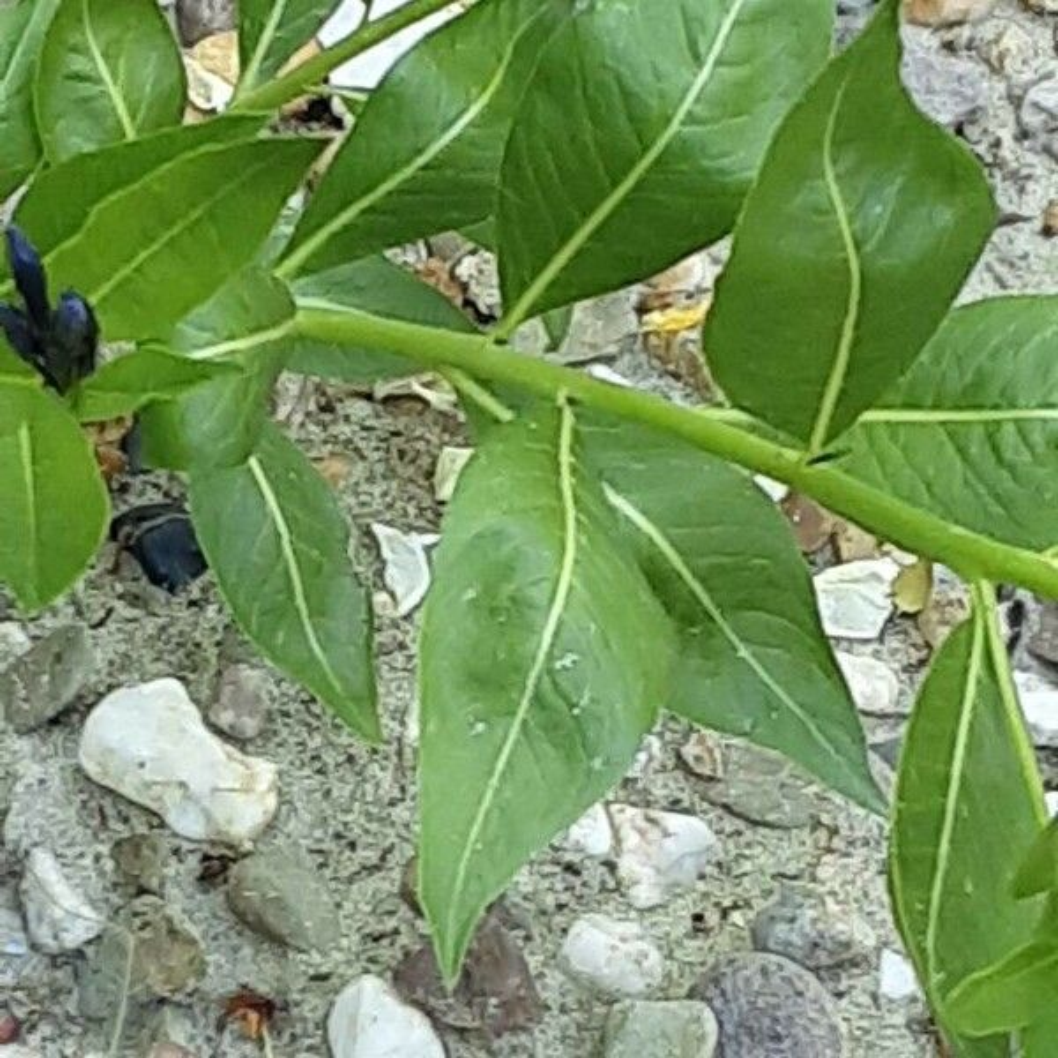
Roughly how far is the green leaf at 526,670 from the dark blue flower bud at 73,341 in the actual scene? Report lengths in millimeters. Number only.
56
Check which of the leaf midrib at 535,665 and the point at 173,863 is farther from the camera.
point at 173,863
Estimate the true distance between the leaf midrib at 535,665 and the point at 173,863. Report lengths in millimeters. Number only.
174
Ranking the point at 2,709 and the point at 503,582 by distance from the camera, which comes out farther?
point at 2,709
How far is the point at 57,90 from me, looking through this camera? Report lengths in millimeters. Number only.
433
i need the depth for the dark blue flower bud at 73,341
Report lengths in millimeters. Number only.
356
